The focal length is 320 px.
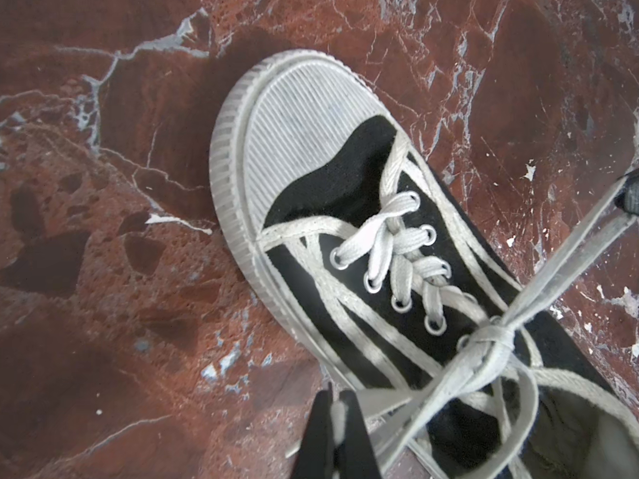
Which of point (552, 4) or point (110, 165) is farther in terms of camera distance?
point (552, 4)

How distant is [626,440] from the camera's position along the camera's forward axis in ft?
0.42

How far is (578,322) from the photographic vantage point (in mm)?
221

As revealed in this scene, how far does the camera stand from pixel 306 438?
0.252ft

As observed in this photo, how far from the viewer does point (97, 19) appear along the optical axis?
14.6 cm

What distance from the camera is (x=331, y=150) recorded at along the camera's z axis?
0.13 metres

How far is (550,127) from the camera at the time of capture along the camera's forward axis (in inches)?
8.85

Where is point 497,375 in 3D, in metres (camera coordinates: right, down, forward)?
(0.062, 0.044, 0.111)

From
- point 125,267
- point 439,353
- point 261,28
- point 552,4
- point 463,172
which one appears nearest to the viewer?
point 439,353

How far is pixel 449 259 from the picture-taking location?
13.6cm

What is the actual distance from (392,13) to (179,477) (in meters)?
0.25

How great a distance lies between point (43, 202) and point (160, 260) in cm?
4.8

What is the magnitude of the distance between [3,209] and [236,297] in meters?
0.10

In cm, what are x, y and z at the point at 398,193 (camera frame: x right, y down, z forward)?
(3.3, -1.8, 13.4)

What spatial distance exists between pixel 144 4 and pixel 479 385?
20.6 cm

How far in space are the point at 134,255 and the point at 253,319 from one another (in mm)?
58

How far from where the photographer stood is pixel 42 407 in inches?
5.28

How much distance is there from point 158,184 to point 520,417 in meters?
0.17

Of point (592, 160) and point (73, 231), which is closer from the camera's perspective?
point (73, 231)

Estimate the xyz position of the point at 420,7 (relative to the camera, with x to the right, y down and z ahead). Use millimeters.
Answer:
(64, -138, 197)

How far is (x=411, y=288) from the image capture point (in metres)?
0.13

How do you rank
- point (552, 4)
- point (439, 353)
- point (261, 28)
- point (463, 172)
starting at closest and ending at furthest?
point (439, 353) < point (261, 28) < point (463, 172) < point (552, 4)

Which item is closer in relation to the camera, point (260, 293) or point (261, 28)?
point (260, 293)
